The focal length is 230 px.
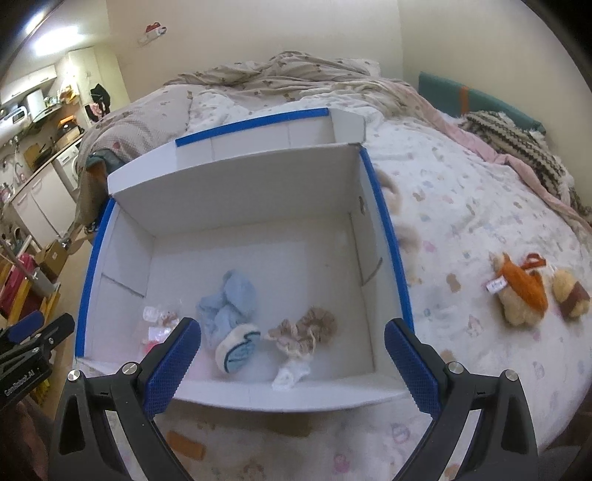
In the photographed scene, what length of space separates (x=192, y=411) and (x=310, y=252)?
0.847ft

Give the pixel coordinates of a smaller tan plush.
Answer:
[570, 296]

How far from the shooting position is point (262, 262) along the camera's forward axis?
30.2 centimetres

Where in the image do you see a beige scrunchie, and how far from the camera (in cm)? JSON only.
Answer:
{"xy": [315, 326], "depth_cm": 24.3}

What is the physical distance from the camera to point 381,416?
0.615 ft

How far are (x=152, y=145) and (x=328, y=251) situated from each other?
2.025 ft

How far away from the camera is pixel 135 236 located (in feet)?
0.965

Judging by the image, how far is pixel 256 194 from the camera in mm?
276

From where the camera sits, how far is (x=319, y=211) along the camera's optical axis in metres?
0.312

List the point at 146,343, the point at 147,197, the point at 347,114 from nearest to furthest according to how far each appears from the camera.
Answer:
the point at 146,343 → the point at 147,197 → the point at 347,114

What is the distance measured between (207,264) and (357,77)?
51.79 inches

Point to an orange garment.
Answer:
(522, 292)

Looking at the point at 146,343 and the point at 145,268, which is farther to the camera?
the point at 145,268

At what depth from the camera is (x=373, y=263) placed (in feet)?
0.764

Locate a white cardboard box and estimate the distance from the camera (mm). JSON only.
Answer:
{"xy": [255, 192], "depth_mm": 273}

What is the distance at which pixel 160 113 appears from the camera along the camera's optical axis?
611 mm

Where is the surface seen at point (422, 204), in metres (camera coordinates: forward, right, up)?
(0.381, 0.246, 0.101)

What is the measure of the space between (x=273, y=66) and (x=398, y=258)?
1494 millimetres

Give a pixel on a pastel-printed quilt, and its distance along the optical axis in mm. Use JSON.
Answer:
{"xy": [463, 207], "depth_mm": 361}

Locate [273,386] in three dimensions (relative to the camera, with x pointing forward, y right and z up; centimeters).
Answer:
(19.1, -2.0, -12.3)

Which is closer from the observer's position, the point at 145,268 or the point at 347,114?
the point at 347,114

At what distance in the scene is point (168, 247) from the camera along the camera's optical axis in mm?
335
